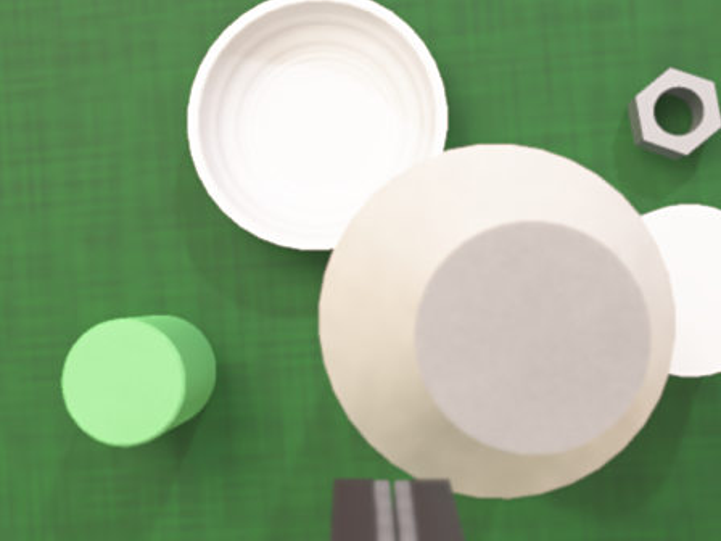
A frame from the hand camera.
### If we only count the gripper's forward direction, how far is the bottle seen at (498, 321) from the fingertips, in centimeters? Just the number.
1

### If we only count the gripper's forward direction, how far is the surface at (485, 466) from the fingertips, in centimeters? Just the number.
4

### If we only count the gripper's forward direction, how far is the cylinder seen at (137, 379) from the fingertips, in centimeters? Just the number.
15

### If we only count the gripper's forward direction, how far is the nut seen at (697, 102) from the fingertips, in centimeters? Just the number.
21

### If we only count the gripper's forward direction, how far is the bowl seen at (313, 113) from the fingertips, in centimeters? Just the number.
23

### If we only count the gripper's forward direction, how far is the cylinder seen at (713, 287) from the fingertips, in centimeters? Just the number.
15

